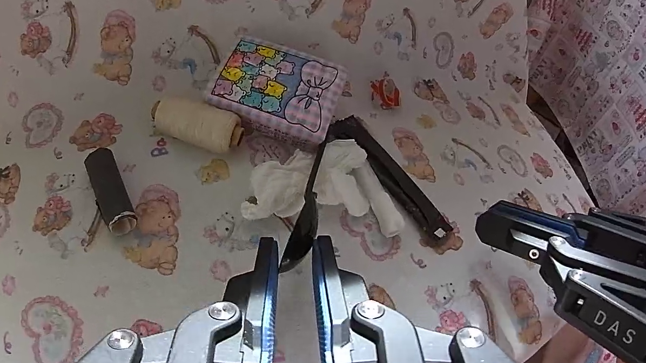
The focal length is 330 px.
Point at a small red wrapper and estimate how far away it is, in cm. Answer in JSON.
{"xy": [384, 94], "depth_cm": 24.1}
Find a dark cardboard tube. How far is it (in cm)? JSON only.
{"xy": [110, 191], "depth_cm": 14.8}
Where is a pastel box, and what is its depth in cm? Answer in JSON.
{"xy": [277, 89], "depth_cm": 18.7}
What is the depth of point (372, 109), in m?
0.248
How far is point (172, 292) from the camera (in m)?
0.134
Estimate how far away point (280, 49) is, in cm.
19.8
